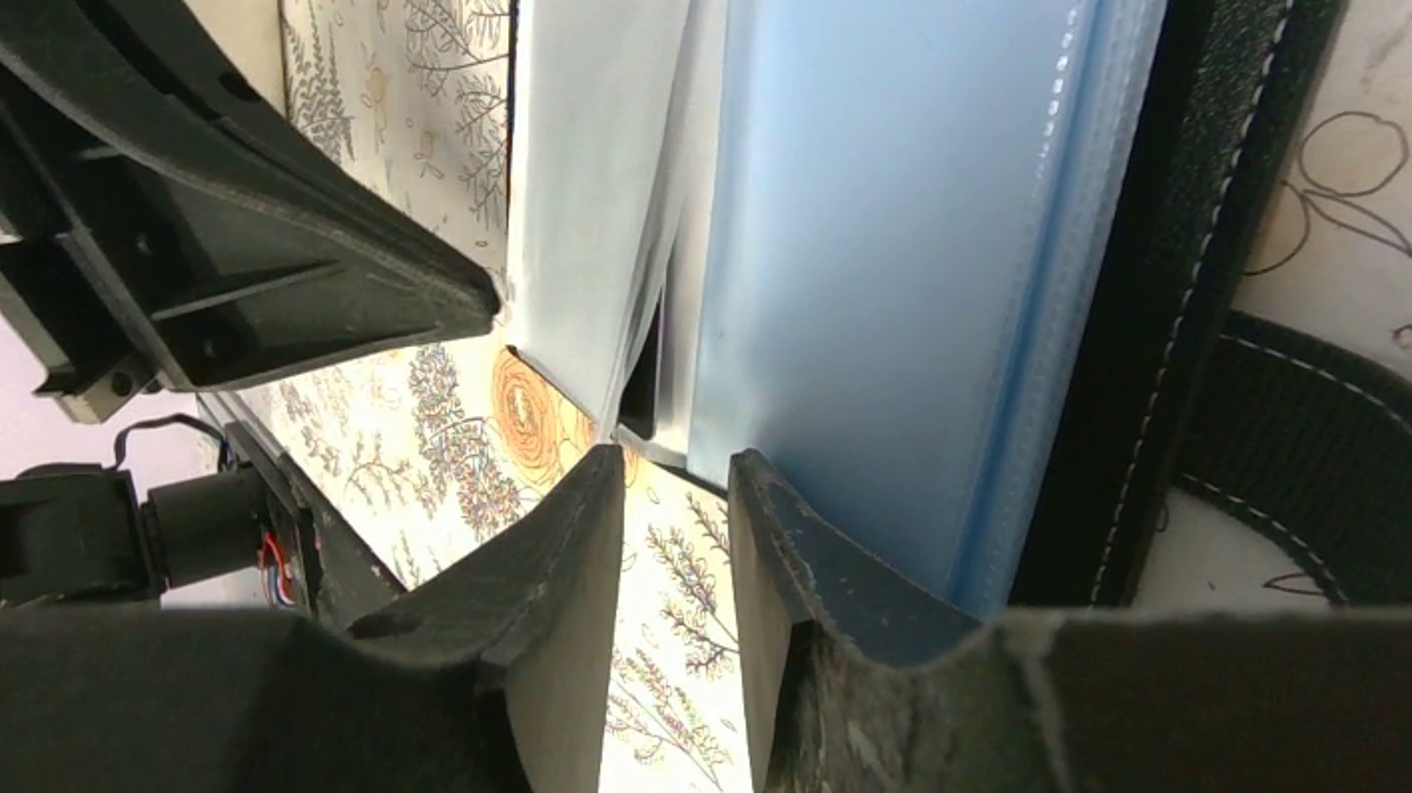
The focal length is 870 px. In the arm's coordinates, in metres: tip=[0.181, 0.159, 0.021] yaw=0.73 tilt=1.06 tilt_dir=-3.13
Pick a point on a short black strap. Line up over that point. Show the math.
Short black strap: pixel (1327, 455)
Where the gripper would land: (711, 452)
Gap right in the image ≈ 0.087 m
Gap up in the image ≈ 0.023 m
Image right, in the arm's axes = (cos(yaw), sin(yaw)) = (cos(0.73), sin(0.73)) = (0.745, 0.667)
Image up, in the arm's axes = (-sin(yaw), cos(yaw)) = (-0.667, 0.745)
Move = gap right × image right + gap up × image up = 0.087 × (0.745, 0.667) + 0.023 × (-0.667, 0.745) = (0.049, 0.075) m
New position = tip + move = (0.181, 0.159) + (0.049, 0.075) = (0.230, 0.234) m
Distance to move = √(0.049² + 0.075²) = 0.090 m
Lined up before the move (within 0.02 m)? 0.090 ≥ 0.02, so no
